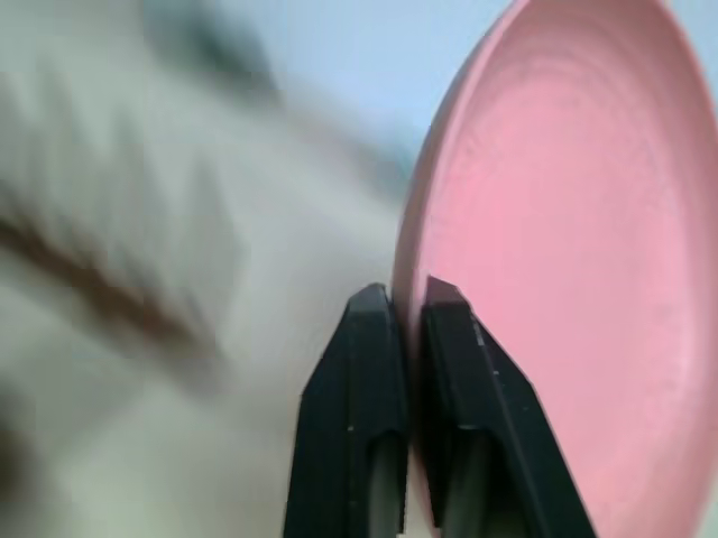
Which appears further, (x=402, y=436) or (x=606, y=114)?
(x=606, y=114)

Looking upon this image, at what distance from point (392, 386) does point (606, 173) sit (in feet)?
0.477

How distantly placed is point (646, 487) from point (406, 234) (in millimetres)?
161

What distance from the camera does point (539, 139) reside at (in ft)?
0.465

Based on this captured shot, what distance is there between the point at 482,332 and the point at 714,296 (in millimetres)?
192

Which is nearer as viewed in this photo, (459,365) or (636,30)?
(459,365)

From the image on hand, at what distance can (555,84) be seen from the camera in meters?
0.142

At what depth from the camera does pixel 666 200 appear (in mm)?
190

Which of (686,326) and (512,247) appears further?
(686,326)

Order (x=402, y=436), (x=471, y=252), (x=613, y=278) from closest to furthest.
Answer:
1. (x=402, y=436)
2. (x=471, y=252)
3. (x=613, y=278)

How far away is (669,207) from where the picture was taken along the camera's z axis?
0.625ft

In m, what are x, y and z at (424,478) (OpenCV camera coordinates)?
(0.012, 0.035, 0.073)

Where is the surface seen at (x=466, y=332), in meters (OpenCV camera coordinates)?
(0.018, 0.010, 0.072)

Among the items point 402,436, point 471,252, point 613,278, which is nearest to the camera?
point 402,436

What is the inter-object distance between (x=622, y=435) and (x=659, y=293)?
2.52 inches

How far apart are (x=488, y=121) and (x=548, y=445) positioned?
0.308 ft

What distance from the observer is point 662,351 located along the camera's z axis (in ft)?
0.619

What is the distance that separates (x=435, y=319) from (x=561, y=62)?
0.372 ft

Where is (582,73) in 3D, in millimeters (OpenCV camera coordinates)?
(78, -67, 149)

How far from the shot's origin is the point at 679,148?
0.186m

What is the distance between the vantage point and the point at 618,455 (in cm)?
16.8

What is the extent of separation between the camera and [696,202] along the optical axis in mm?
194

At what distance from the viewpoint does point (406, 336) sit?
0.076 m
